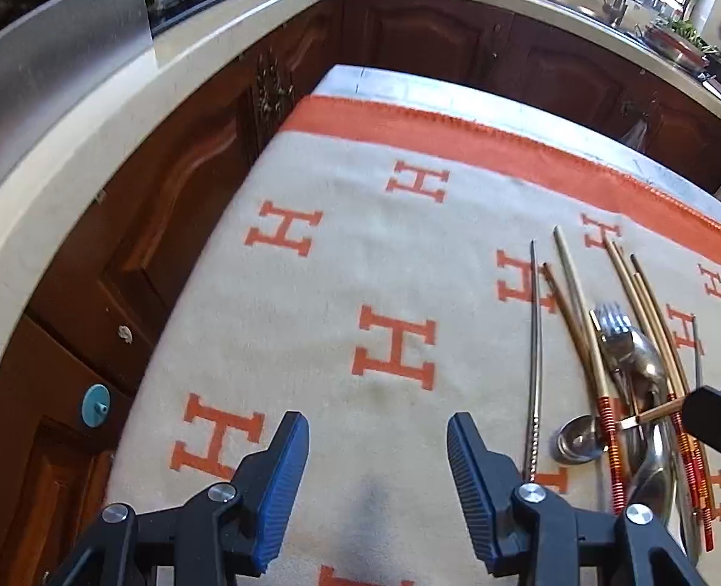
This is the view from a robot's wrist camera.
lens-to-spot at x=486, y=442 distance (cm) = 17.7
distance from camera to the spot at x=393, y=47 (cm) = 68.5
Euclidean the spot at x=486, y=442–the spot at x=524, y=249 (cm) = 14.4
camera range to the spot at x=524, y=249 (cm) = 25.3
